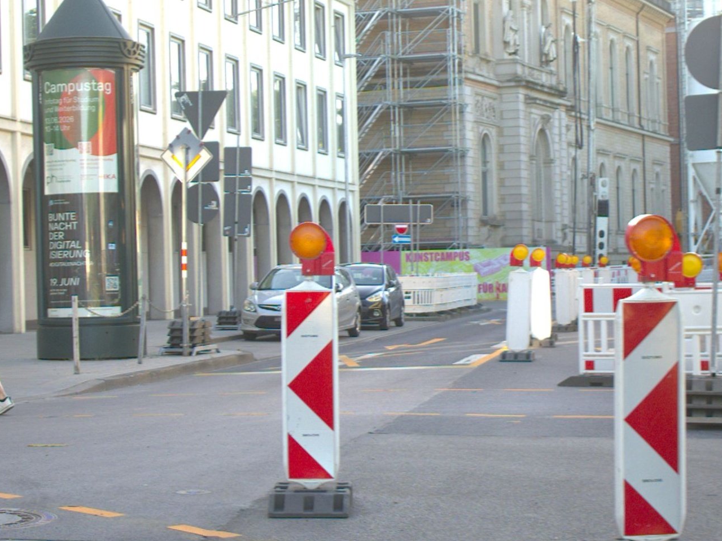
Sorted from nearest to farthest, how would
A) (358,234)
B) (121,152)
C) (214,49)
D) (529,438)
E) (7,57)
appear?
(529,438), (121,152), (7,57), (214,49), (358,234)

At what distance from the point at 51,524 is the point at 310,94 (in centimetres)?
5220

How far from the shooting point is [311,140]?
2440 inches

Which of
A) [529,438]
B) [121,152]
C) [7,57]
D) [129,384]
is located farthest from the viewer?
[7,57]

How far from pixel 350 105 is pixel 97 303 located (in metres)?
41.1

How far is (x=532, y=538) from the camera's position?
30.8 ft

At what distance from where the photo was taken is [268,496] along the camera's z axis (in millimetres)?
10941

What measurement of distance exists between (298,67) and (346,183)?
20.9 ft

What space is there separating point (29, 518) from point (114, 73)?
16734 mm

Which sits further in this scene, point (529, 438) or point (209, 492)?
point (529, 438)

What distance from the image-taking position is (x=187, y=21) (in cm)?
4998

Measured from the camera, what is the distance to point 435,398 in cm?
1851

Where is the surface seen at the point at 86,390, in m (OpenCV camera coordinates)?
(-3.01, 1.30, 21.11)

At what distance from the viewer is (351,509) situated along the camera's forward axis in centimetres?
1023

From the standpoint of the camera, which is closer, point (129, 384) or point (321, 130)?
point (129, 384)

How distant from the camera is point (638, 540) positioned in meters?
8.36

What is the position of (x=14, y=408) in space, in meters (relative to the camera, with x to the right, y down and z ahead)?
(-3.16, 1.25, 17.57)

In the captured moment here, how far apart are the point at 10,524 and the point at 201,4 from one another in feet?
137

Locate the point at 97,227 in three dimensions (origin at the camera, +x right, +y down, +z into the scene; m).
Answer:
(-3.63, -0.59, 26.48)

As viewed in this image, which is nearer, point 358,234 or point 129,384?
point 129,384

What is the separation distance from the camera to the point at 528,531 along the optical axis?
9776mm

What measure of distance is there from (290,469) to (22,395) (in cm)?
846

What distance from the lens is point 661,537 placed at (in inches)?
329
